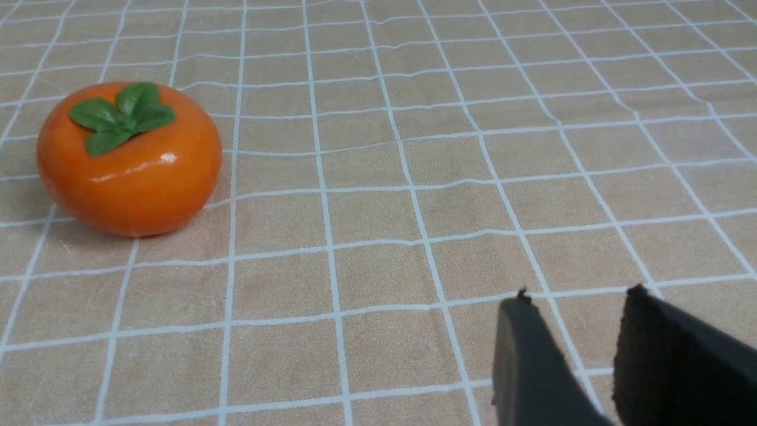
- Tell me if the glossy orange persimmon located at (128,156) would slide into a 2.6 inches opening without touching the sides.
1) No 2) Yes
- 1
